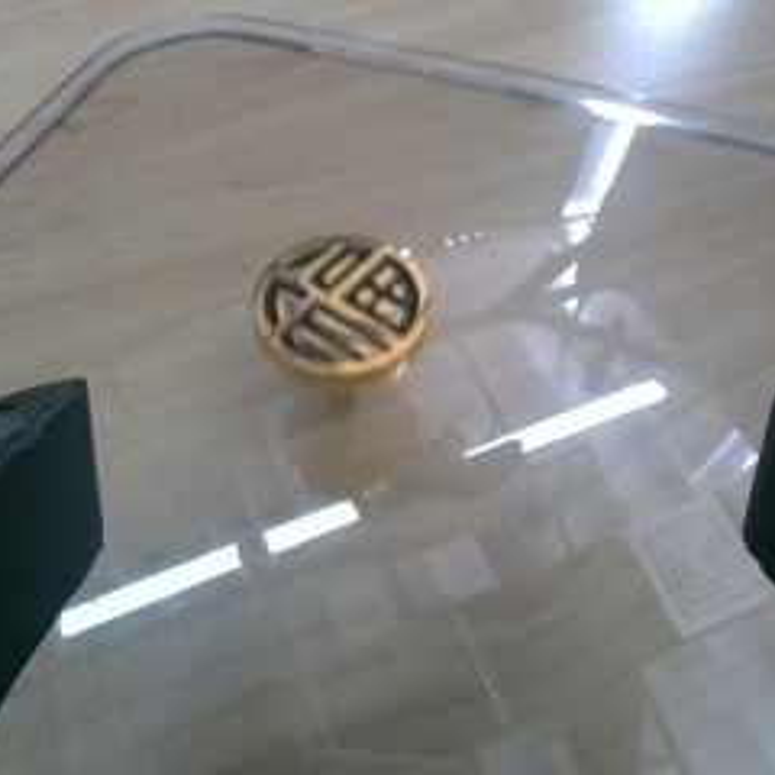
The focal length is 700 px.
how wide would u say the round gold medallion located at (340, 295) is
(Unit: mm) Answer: 31 mm
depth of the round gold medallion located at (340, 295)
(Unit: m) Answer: 0.130 m
